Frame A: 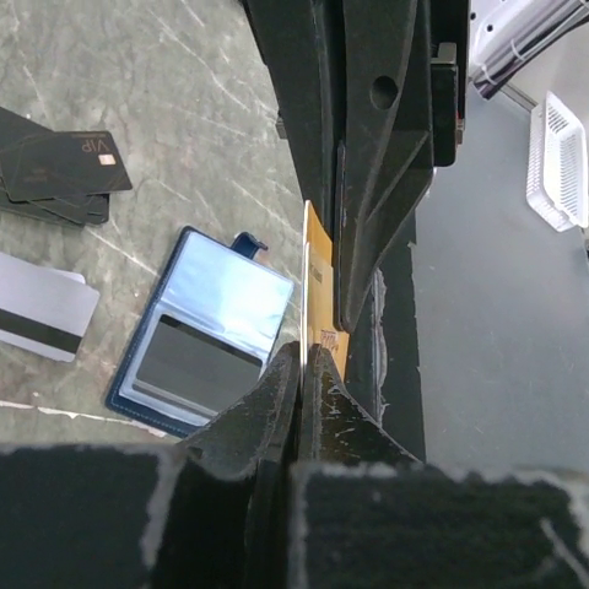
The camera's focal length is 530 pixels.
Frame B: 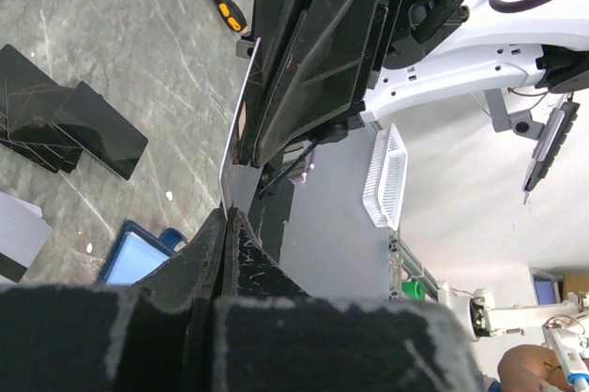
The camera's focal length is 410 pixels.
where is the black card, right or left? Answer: left
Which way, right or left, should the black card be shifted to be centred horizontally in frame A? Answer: right
